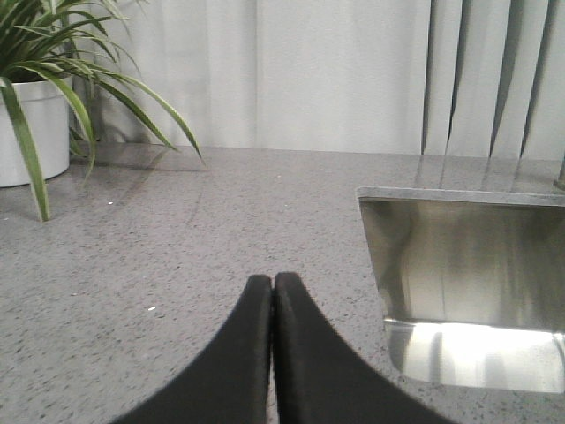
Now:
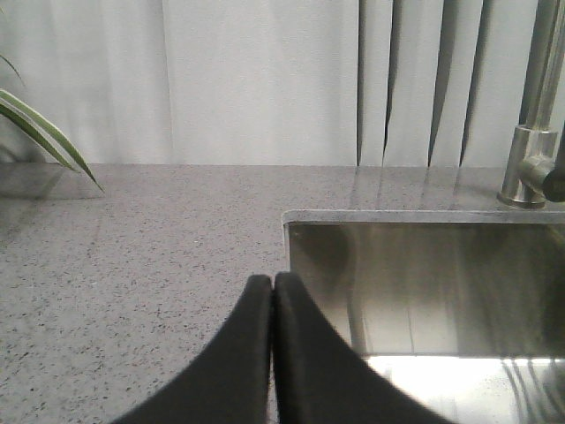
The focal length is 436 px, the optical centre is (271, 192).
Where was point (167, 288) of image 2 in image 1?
[269, 234]
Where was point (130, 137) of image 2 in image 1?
[221, 124]
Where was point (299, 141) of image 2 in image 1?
[368, 131]
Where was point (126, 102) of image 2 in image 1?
[220, 93]
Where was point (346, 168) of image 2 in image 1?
[411, 156]
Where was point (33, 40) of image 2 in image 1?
[148, 40]
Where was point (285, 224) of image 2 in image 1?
[358, 198]
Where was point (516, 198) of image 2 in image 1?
out of view
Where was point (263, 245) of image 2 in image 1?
[342, 210]
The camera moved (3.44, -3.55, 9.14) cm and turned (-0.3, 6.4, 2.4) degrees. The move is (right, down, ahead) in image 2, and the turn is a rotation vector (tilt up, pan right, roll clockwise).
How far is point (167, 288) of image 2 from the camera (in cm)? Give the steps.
Match in image 1: (269, 234)
Lens distortion: small
Corrected for the turn = (269, 234) rotated by (0.3, -6.4, -2.4) degrees = (222, 233)
Parallax in x = 222 - 167 = 55 px
Pixels from centre = 222 - 271 = -49 px
Depth = (focal length * move right - pixels from centre * move ahead) / parallax = (436 * 3.44 - (-49) * 9.14) / 55 = (1499.84 - (-447.86)) / 55 = 1947.7 / 55 = 35.4 cm
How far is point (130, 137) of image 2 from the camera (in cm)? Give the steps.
Match in image 1: (221, 124)
Lens distortion: small
Corrected for the turn = (221, 124) rotated by (0.3, -6.4, -2.4) degrees = (168, 124)
Parallax in x = 168 - 130 = 38 px
Pixels from centre = 168 - 271 = -103 px
Depth = (focal length * move right - pixels from centre * move ahead) / parallax = (436 * 3.44 - (-103) * 9.14) / 38 = (1499.84 - (-941.42)) / 38 = 2441.26 / 38 = 64.2 cm
